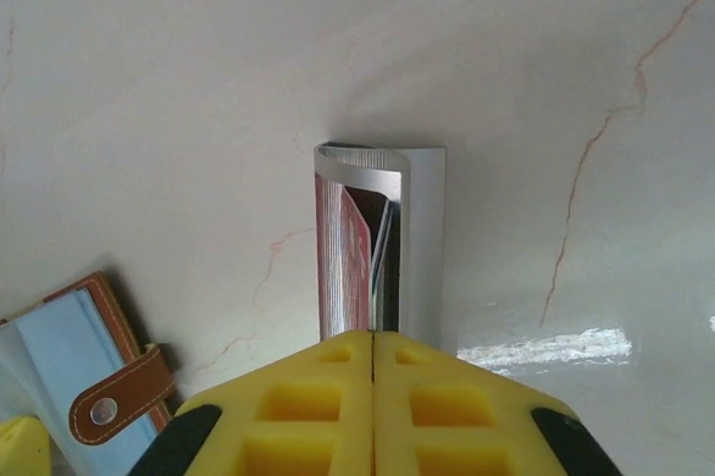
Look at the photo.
Compared with the right side of the image, does the left side show more or less of the card holder at pixel (66, 363)?

more

Hooking the tan strap at pixel (136, 387) and towing it rightward across the picture would take it which way, away from the centre or toward the centre?

toward the centre

